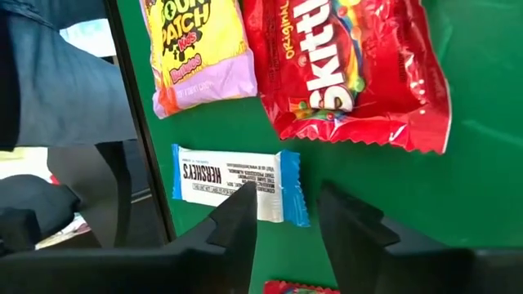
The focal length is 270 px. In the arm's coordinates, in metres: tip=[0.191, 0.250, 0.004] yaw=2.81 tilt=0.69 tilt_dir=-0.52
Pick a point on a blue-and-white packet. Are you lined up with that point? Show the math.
Blue-and-white packet: pixel (233, 181)
Spot straight below the gripper: (295, 190)
Gap right in the picture ≈ -0.035 m
Gap up in the picture ≈ -0.005 m (measured parallel to the ground, though from here the point appears above the landing spot)
Picture right, in the arm's axes = (cos(yaw), sin(yaw)) = (cos(2.81), sin(2.81)) = (-0.946, 0.326)
Picture up, in the arm's axes = (-sin(yaw), cos(yaw)) = (-0.326, -0.946)
Move = gap right × picture right + gap up × picture up = -0.035 × (-0.946, 0.326) + (-0.005) × (-0.326, -0.946) = (0.035, -0.007) m
Goal = tip + move = (0.191, 0.250) + (0.035, -0.007) = (0.226, 0.243) m
Distance to move = √(0.035² + (-0.007)²) = 0.036 m
Lined up (within 0.02 m)? 0.036 ≥ 0.02, so no
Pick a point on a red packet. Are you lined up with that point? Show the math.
Red packet: pixel (351, 73)
Spot straight below the gripper: (295, 190)
Gap right in the picture ≈ 0.022 m
Gap up in the picture ≈ 0.047 m
Picture right, in the arm's axes = (cos(yaw), sin(yaw)) = (cos(2.81), sin(2.81)) = (-0.946, 0.326)
Picture up, in the arm's axes = (-sin(yaw), cos(yaw)) = (-0.326, -0.946)
Move = gap right × picture right + gap up × picture up = 0.022 × (-0.946, 0.326) + 0.047 × (-0.326, -0.946) = (-0.036, -0.037) m
Goal = tip + move = (0.191, 0.250) + (-0.036, -0.037) = (0.155, 0.213) m
Distance to move = √((-0.036)² + (-0.037)²) = 0.052 m
Lined up (within 0.02 m)? 0.052 ≥ 0.02, so no
